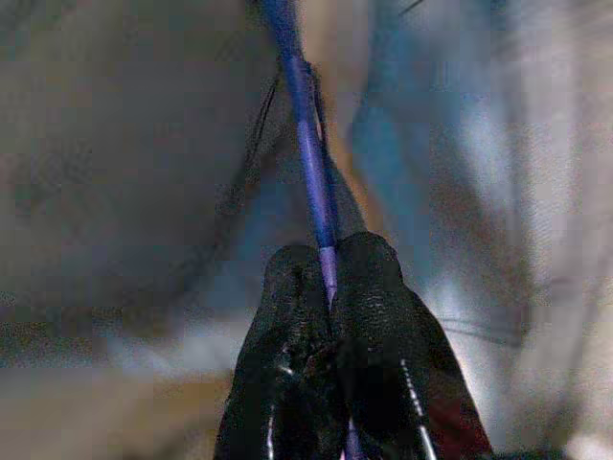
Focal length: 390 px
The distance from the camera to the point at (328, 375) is 0.061 m.
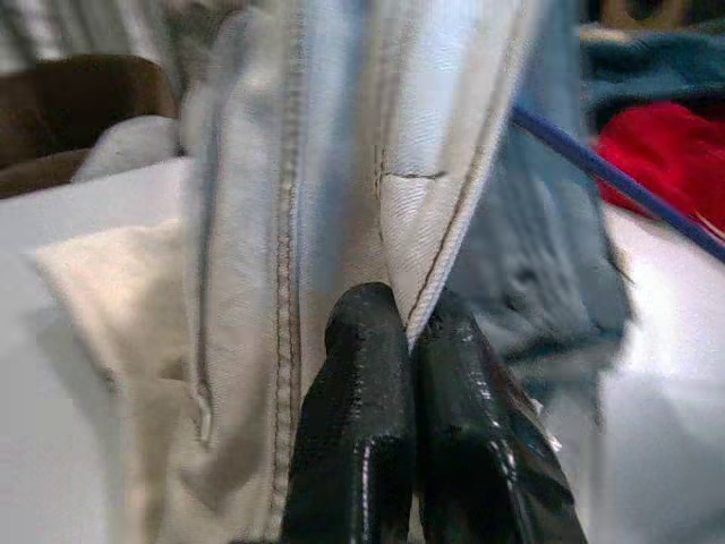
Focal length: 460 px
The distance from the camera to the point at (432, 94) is 0.090 m.
